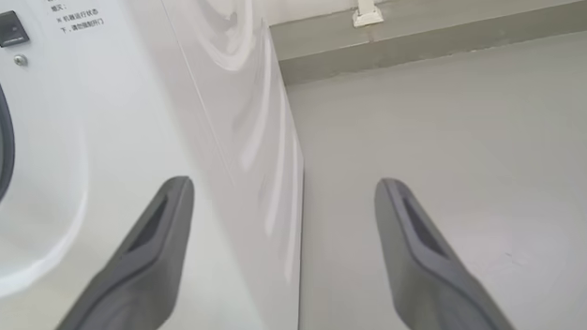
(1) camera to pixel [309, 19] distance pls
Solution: Approximately 133.9 cm.
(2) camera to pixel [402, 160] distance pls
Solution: Approximately 86.1 cm.
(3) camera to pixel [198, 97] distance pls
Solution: Approximately 36.9 cm.
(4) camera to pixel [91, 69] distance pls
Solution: Approximately 30.0 cm.
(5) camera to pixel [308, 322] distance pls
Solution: Approximately 63.0 cm.
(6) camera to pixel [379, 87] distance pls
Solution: Approximately 109.8 cm.
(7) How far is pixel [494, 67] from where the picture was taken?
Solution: Approximately 104.9 cm.
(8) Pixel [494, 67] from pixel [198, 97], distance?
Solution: Approximately 87.4 cm.
